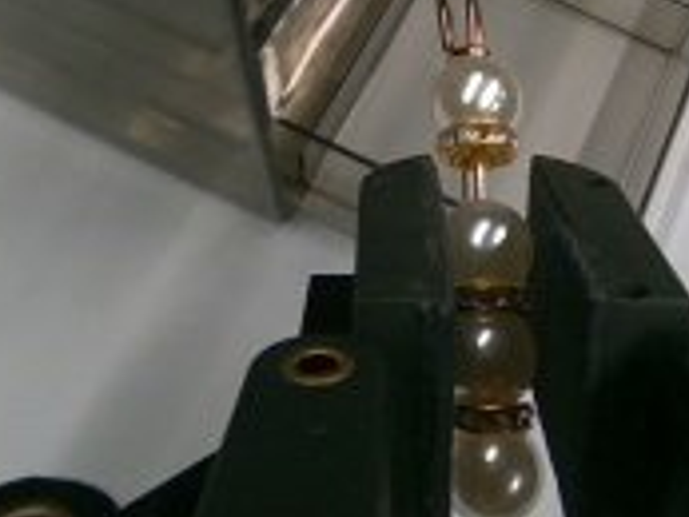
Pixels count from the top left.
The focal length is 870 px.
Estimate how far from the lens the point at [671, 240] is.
About 19.1 centimetres.

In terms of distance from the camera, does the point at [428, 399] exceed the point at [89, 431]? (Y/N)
N.

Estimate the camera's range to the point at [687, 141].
About 19.8 centimetres.

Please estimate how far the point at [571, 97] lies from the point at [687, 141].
About 2.9 centimetres.

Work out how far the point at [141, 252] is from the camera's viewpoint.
About 19.0 centimetres.

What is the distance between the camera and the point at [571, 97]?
About 20.0 centimetres.

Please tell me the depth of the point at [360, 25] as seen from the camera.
About 19.8 centimetres.

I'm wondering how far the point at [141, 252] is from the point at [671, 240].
About 11.7 centimetres.

